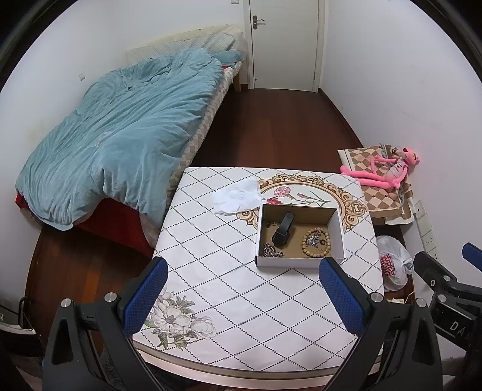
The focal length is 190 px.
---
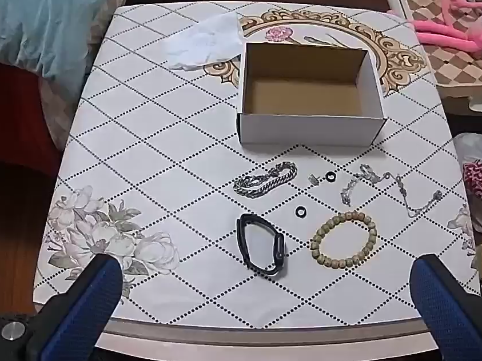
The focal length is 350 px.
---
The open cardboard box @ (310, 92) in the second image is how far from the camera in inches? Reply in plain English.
19.7 inches.
